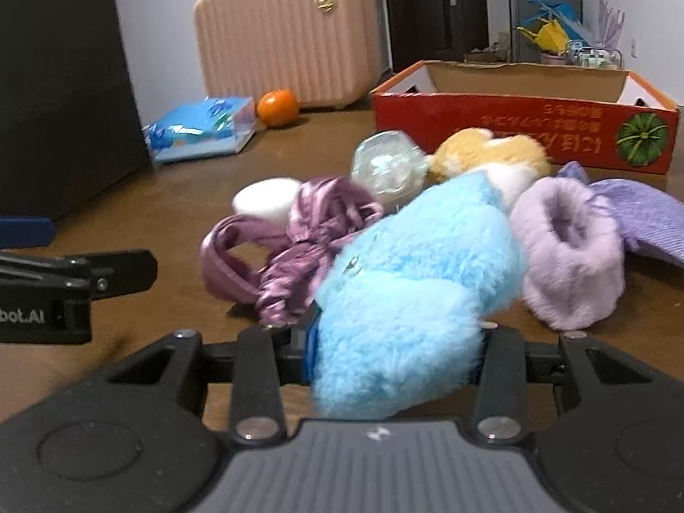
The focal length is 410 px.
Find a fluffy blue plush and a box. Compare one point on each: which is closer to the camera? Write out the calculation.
Fluffy blue plush: pixel (405, 299), depth: about 9.9 cm
Box: pixel (593, 116), depth: about 36.1 cm
Compare the depths: 9.9 < 36.1
Closer to the camera: fluffy blue plush
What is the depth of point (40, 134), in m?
0.37
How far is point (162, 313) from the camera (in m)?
0.25
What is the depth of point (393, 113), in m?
0.43
